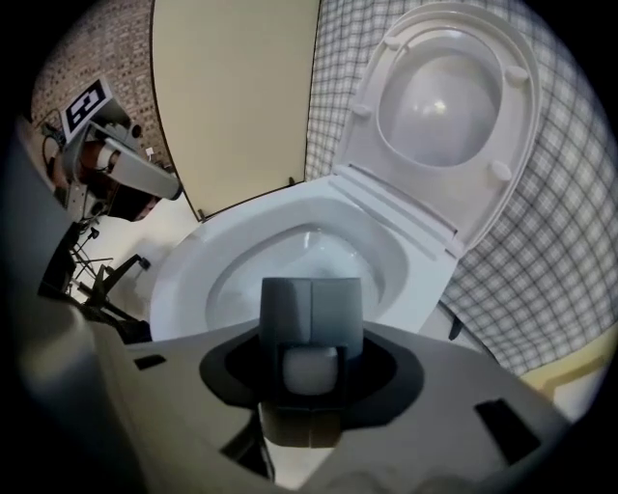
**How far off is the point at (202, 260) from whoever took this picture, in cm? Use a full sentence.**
Along the camera's viewing axis, the point at (202, 260) is 19.9 centimetres out.

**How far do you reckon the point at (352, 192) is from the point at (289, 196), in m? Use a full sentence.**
The 3D distance between the point at (352, 192) and the point at (289, 196) comes to 0.145 metres.

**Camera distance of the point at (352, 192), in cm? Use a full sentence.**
The distance between the lens and the point at (352, 192) is 31.7 centimetres.

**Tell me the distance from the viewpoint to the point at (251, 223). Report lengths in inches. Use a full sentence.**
The point at (251, 223) lies at roughly 10.2 inches from the camera.

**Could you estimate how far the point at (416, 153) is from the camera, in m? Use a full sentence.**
The point at (416, 153) lies at roughly 0.248 metres from the camera.

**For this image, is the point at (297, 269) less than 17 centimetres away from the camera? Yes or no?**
No

